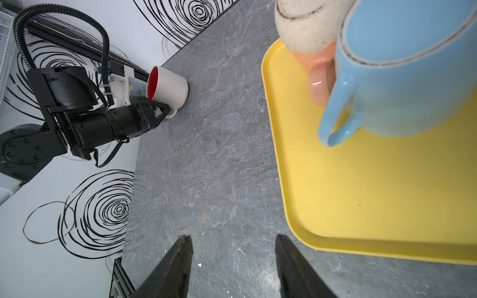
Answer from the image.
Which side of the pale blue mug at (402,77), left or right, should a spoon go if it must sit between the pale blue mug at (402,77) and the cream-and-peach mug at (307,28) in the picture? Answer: Left.
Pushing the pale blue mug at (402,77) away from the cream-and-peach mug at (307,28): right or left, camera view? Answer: Right.
